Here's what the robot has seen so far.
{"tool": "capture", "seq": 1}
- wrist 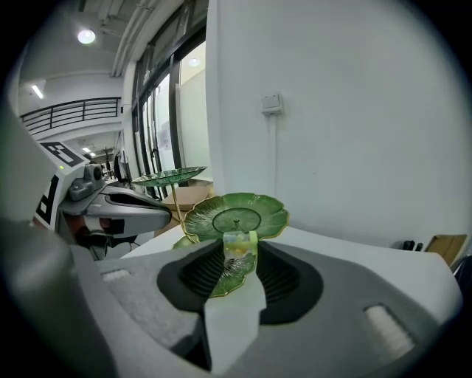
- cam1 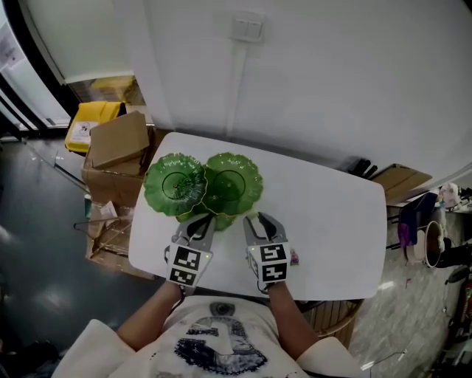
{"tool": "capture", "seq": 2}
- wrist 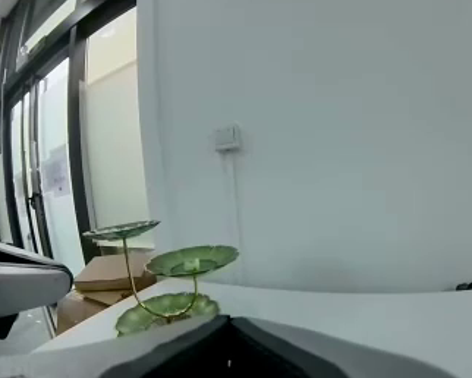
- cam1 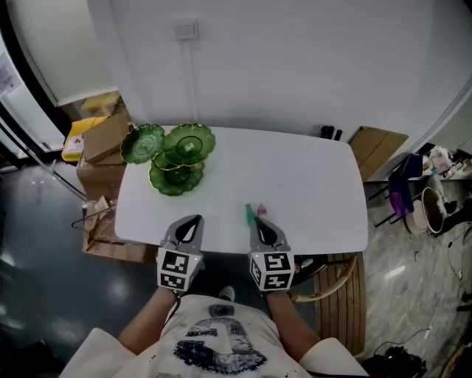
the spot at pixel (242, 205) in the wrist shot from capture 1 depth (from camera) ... 283 mm.
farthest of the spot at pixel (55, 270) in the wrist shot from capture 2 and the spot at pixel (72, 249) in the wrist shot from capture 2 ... The spot at pixel (72, 249) in the wrist shot from capture 2.
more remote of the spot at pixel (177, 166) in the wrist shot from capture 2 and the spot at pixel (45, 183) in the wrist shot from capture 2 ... The spot at pixel (45, 183) in the wrist shot from capture 2.
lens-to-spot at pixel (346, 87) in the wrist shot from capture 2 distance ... 634 mm.
